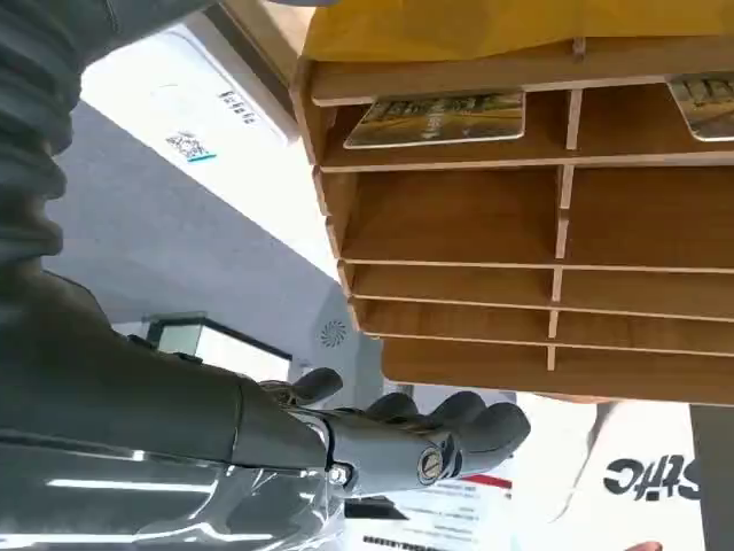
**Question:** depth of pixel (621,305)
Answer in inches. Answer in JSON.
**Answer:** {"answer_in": 9}

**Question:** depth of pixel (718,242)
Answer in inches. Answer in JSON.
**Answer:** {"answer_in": 8}

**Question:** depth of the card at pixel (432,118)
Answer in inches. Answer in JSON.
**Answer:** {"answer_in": 6}

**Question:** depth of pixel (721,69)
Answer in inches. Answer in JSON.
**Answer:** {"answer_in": 6}

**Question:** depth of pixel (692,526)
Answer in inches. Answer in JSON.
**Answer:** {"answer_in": 28}

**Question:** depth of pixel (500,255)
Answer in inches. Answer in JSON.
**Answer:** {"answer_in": 9}

